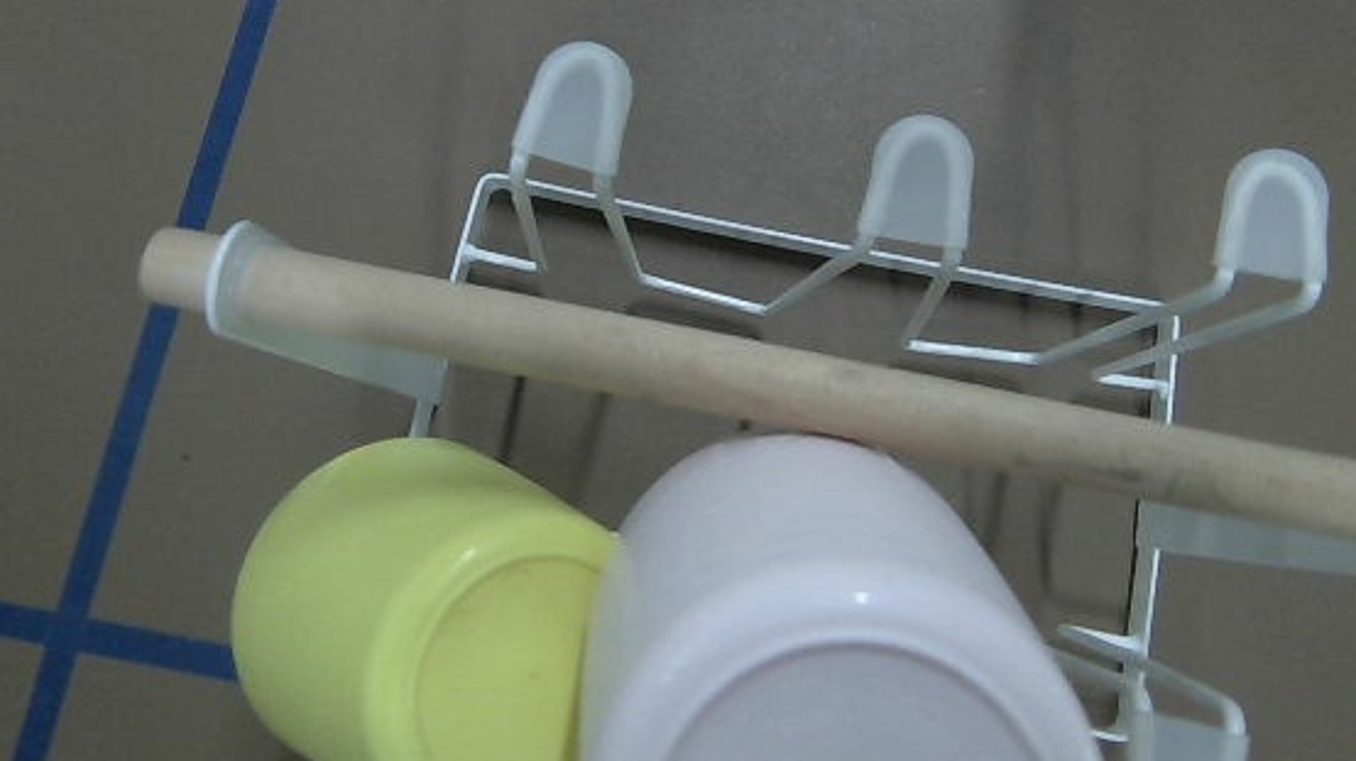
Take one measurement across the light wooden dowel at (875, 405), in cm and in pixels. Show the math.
Physical size ≈ 1.2 cm
Edges: (868, 441), (883, 369)
Size in pixels = √((883 − 868)² + (441 − 369)²) = 74 px
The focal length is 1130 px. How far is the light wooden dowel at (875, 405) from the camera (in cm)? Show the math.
Depth = focal length × physical size / size in pixels = 1130 × 1.2 / 74 = 18.3 cm
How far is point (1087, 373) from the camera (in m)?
0.365
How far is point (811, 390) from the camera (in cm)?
18.8
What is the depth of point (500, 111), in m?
0.381
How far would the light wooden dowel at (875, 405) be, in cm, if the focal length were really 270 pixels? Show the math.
Depth = focal length × physical size / size in pixels = 270 × 1.2 / 74 = 4.4 cm
